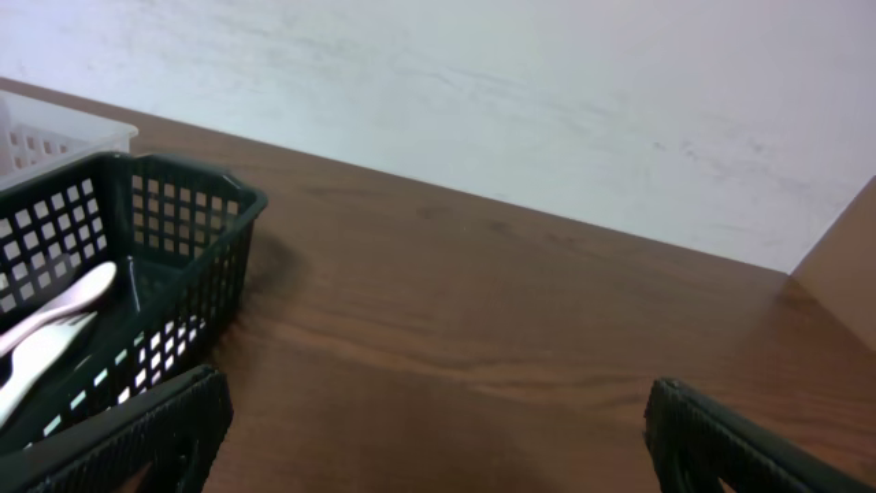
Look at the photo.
Question: Which is the closer one to the gripper tips, the black basket at (153, 212) or the white basket at (52, 134)?
Answer: the black basket

Question: how far is the white utensil at (44, 347) away from the gripper tips
Answer: 28.3 cm

